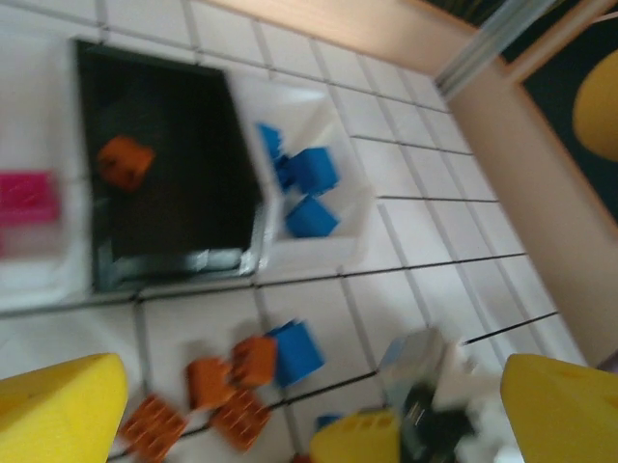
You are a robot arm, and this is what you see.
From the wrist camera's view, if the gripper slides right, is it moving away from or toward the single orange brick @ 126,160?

away from

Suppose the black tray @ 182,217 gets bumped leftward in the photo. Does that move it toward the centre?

no

